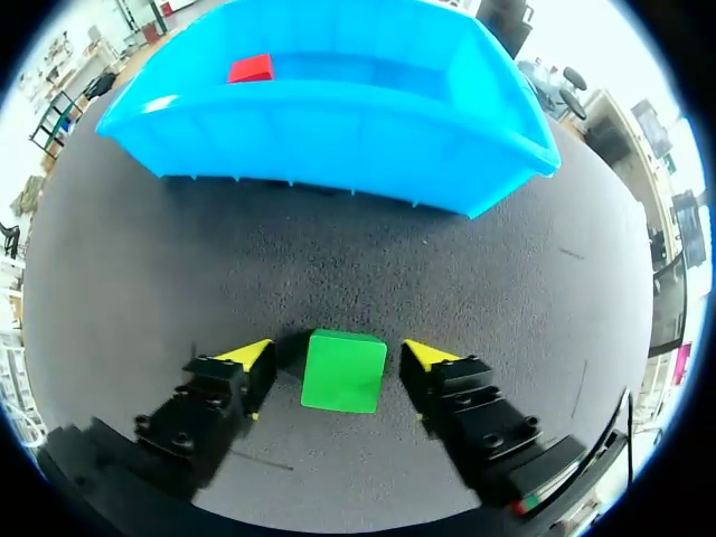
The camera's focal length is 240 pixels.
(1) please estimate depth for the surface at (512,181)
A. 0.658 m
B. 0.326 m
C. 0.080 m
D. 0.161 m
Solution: C. 0.080 m
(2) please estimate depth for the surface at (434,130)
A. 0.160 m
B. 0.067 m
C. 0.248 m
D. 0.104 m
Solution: B. 0.067 m
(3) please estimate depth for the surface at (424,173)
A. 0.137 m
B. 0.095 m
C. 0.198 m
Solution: B. 0.095 m
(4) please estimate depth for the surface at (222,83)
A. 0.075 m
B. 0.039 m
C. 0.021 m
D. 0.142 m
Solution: D. 0.142 m
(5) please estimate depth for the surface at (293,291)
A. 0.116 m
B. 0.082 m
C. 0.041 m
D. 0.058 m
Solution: A. 0.116 m
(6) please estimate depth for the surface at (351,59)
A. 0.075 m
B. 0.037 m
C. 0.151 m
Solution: C. 0.151 m
